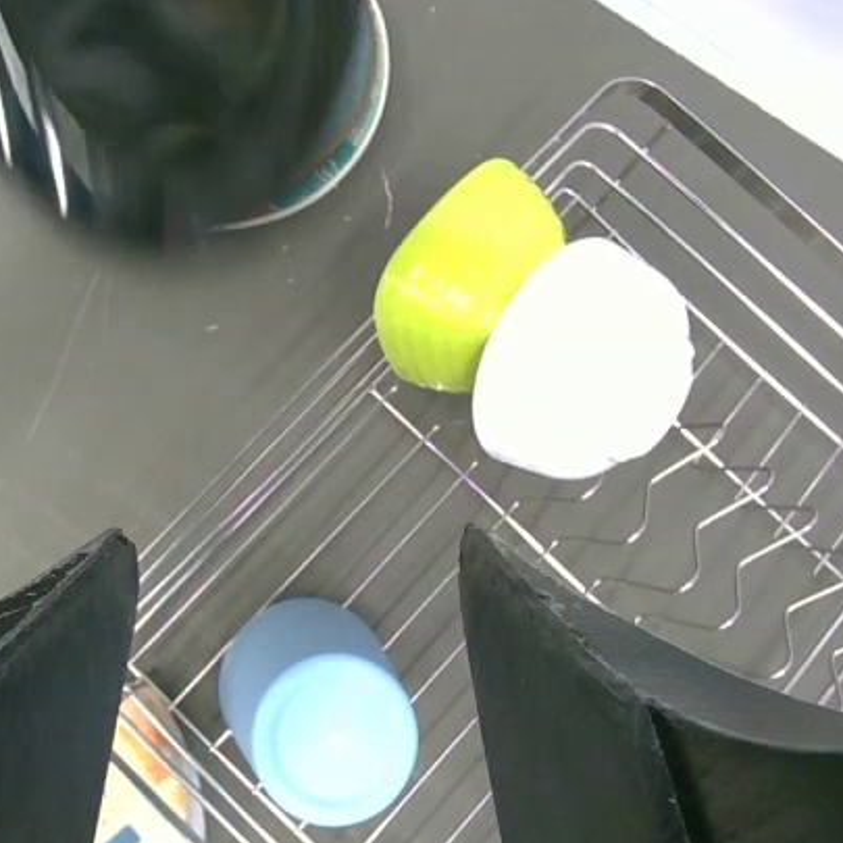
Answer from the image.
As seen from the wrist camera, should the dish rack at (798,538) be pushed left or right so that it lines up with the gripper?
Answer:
Left
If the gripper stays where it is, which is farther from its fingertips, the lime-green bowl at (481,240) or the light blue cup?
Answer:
The lime-green bowl
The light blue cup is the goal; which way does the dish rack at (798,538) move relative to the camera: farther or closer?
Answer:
Closer
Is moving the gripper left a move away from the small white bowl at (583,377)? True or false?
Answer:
True
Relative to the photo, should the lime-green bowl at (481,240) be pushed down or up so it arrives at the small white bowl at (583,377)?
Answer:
Down
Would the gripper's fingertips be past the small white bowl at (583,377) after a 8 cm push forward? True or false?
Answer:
False
